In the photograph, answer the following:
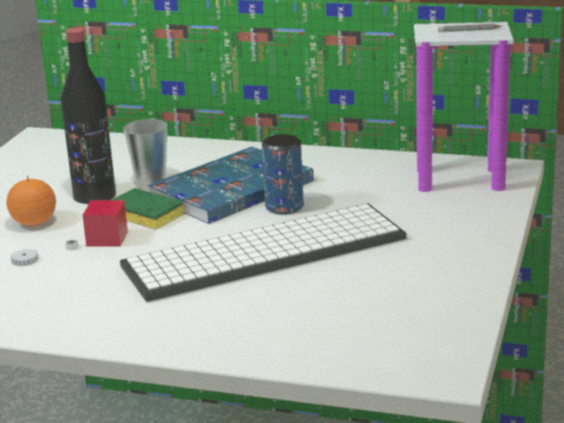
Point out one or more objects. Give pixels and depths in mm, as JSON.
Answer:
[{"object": "cup", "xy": [147, 151], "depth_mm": 2120}, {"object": "can", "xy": [283, 174], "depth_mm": 2004}]

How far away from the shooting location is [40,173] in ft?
7.40

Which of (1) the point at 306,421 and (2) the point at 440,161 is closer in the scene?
(2) the point at 440,161

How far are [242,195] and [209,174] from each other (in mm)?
114

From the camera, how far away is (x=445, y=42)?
1.99 metres

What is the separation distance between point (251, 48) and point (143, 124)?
1.122 ft

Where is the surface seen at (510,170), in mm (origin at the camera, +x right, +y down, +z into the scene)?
(407, -73, 2165)

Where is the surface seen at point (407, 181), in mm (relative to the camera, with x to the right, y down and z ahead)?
(221, -54, 2143)

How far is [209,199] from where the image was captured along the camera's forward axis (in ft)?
6.73

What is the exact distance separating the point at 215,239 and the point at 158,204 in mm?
165

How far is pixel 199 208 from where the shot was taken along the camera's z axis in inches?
79.75

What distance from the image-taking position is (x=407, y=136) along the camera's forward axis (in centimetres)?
238.8

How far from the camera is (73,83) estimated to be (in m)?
2.04

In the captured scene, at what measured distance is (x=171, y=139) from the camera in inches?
93.82

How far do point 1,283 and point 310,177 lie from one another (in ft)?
1.93

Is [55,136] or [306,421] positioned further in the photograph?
[306,421]

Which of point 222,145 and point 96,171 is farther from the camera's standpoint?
point 222,145

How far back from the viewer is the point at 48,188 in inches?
79.86
